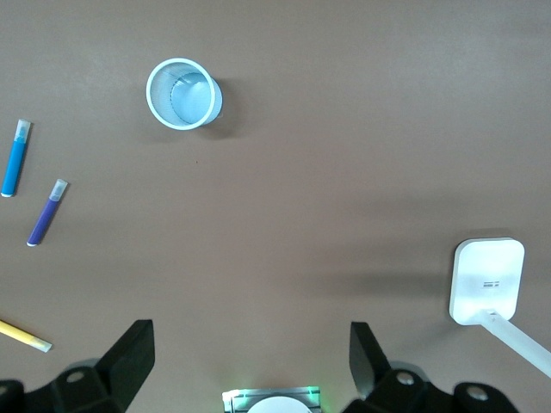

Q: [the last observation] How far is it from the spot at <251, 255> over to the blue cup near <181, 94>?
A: 294 millimeters.
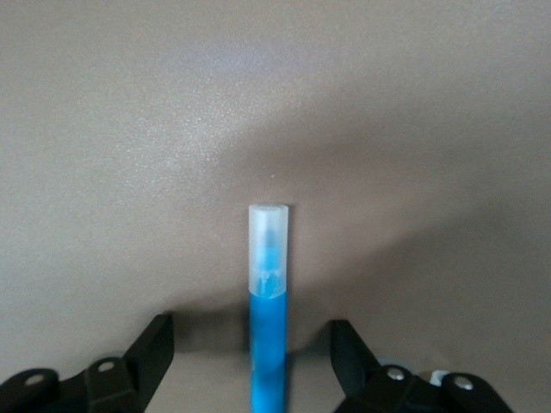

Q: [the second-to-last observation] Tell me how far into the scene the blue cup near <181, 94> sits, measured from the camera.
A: 522 millimeters.
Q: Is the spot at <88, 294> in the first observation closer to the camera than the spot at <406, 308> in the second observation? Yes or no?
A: No.
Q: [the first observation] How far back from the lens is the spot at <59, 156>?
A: 544 millimeters.
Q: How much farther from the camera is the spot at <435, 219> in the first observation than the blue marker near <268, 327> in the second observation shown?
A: 451 millimeters.
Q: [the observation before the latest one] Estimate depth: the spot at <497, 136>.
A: 554 millimeters.
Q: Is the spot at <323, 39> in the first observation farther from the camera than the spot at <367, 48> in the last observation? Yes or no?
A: Yes.
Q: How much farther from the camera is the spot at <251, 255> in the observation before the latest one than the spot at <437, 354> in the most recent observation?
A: 454 millimeters.
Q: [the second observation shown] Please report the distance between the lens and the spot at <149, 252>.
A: 145 millimeters.
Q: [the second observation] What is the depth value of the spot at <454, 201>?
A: 130 millimeters.
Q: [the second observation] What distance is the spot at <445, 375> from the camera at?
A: 103 millimeters.
